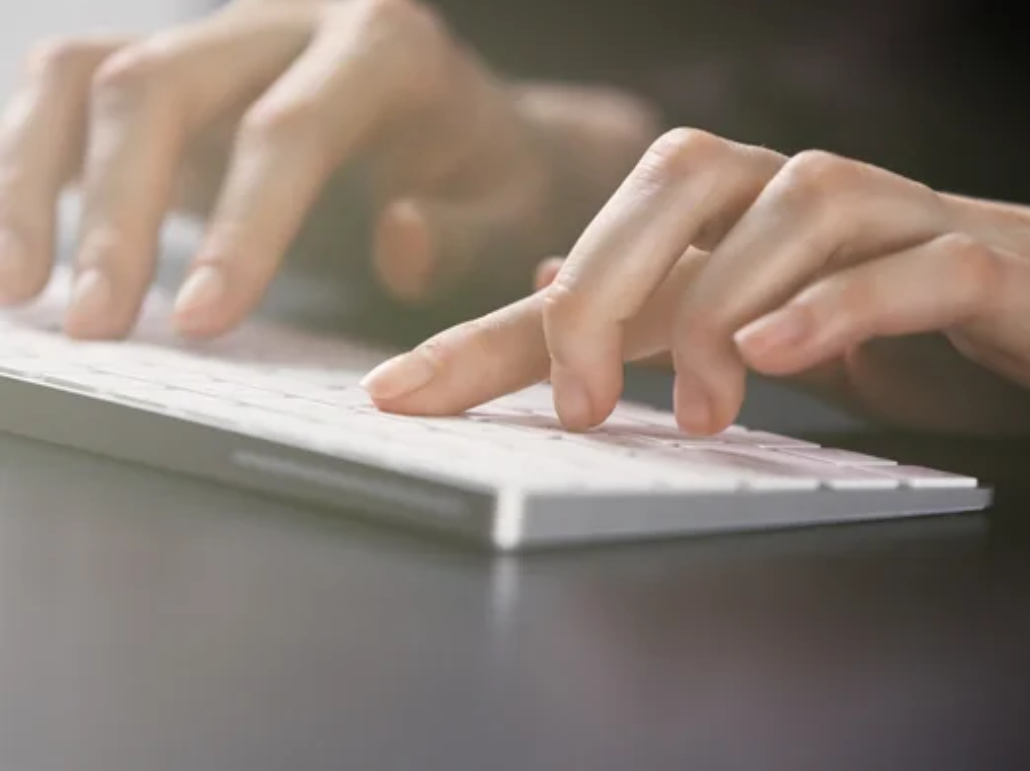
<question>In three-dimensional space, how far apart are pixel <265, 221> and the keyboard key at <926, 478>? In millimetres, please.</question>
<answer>About 153 mm.</answer>
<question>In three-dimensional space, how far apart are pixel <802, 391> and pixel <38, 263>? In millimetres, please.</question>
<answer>About 144 mm.</answer>
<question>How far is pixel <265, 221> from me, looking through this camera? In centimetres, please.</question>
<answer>About 39 cm.</answer>
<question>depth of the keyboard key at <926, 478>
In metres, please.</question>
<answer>About 0.28 m.</answer>
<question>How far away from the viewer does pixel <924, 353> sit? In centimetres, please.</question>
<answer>About 38 cm.</answer>
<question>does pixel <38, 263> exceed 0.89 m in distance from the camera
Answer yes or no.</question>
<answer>No.</answer>
